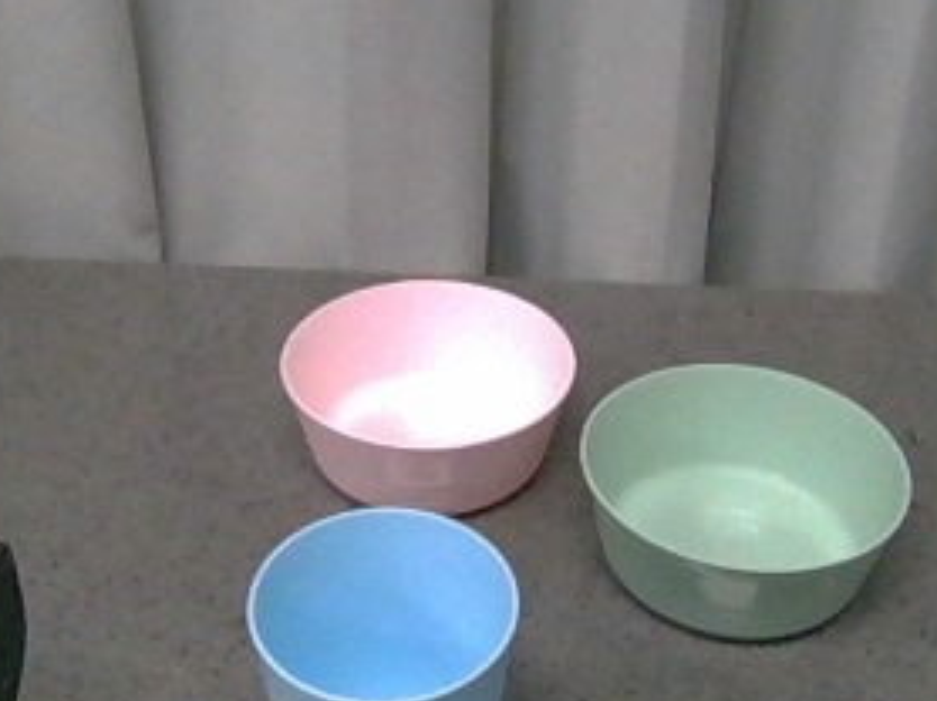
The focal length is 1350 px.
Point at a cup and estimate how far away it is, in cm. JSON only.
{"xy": [379, 608], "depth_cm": 42.7}
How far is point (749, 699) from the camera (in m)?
0.455
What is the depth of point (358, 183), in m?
0.677
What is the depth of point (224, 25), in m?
0.646
